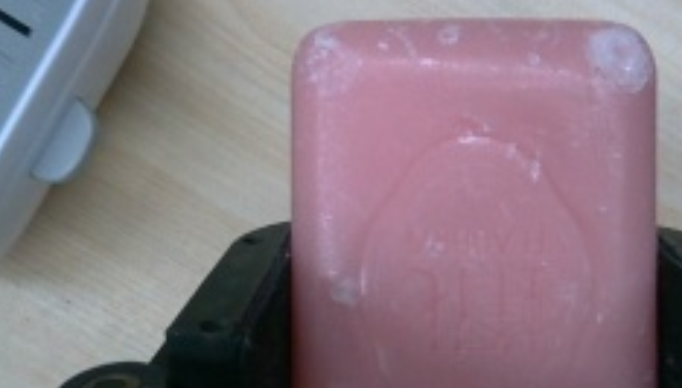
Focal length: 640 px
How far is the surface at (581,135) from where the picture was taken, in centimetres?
About 8.0 cm
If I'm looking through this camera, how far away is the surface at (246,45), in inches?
About 7.6 in
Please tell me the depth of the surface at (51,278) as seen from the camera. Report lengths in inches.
About 7.7 in
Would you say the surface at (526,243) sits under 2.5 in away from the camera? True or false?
False
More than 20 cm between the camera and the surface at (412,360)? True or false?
False
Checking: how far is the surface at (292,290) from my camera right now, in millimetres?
About 88 mm
